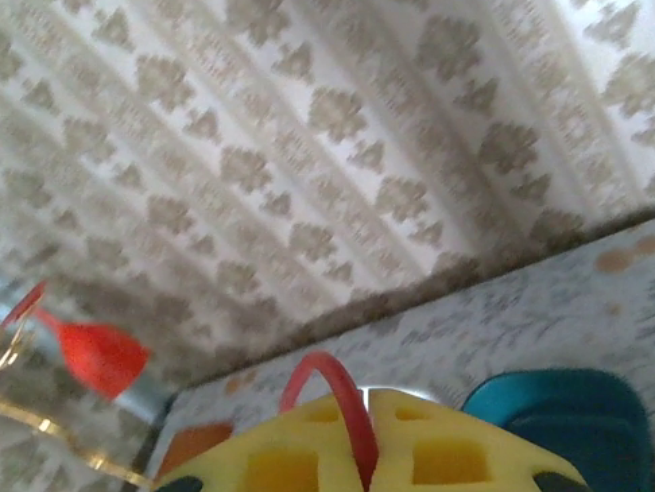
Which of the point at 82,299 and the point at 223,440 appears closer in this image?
the point at 223,440

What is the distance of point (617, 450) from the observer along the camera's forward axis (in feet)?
1.45

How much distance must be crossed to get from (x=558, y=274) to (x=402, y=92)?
0.936 feet

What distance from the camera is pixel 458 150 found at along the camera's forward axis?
0.58 metres

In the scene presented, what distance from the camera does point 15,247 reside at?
0.81 m

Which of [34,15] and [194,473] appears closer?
[194,473]

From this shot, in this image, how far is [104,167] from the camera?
26.76 inches

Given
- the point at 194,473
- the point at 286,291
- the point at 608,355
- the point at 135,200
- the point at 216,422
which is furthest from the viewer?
the point at 216,422

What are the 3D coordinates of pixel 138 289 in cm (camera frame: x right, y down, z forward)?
(-29.1, 6.5, 83.3)

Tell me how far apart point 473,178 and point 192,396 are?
636 mm

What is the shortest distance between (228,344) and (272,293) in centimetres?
16.1

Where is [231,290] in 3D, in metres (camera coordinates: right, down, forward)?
(-0.142, 0.065, 0.799)

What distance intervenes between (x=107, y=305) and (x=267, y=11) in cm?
56.8

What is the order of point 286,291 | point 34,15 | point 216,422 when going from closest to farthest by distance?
point 34,15, point 286,291, point 216,422

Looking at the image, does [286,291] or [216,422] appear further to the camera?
[216,422]

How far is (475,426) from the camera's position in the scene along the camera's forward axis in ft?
0.25

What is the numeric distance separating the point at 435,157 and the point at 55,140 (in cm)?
46.7

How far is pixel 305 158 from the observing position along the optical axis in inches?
24.48

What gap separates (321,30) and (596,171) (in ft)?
1.11

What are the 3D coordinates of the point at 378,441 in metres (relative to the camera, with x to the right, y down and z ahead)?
(0.007, 0.027, 0.073)

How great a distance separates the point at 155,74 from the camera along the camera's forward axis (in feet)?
1.90

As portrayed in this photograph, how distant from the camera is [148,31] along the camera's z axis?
1.792 feet

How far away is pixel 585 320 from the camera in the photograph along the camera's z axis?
0.55 m
